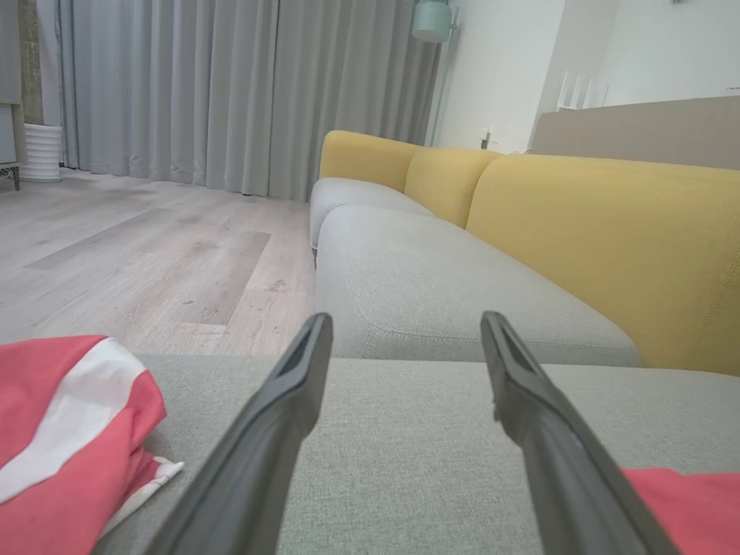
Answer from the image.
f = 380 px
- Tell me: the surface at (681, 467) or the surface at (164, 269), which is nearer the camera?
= surface at (681, 467)
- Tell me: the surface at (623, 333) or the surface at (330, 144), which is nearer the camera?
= surface at (623, 333)
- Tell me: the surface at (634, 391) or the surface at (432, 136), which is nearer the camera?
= surface at (634, 391)
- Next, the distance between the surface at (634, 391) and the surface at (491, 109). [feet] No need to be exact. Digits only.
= 7
